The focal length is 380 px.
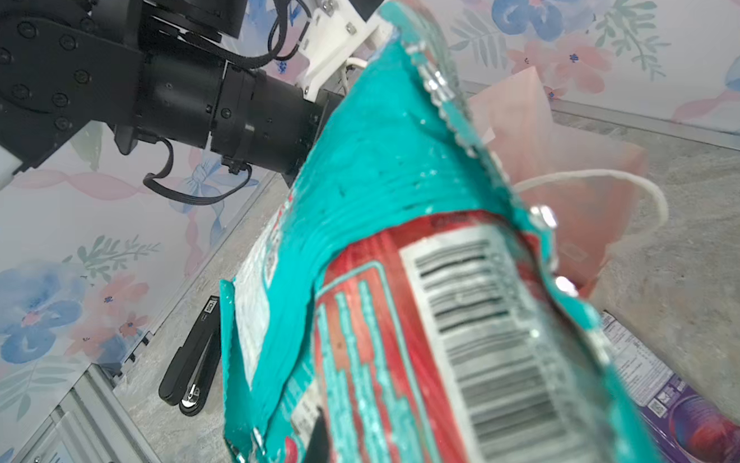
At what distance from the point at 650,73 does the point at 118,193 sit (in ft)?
2.519

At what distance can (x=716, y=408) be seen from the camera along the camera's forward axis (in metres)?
0.385

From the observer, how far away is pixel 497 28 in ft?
1.934

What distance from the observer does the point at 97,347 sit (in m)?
0.611

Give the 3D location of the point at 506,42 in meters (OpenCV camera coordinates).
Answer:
(0.213, -0.281, 0.602)

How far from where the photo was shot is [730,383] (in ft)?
1.286

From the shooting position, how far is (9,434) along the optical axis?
1.805 feet

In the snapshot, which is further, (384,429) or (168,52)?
(168,52)

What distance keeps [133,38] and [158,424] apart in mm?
528

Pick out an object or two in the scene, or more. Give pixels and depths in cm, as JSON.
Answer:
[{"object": "large teal packet", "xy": [424, 320], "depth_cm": 6.6}, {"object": "black stapler", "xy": [198, 374], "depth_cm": 53.4}]

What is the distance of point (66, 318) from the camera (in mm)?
553

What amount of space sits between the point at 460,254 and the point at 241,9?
0.213m

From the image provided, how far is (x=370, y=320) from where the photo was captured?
69 millimetres

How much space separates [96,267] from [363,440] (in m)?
0.650

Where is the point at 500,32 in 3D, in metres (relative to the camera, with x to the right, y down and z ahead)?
(0.202, -0.292, 0.593)

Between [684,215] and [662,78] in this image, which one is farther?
[662,78]

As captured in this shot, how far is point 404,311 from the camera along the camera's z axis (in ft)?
0.223
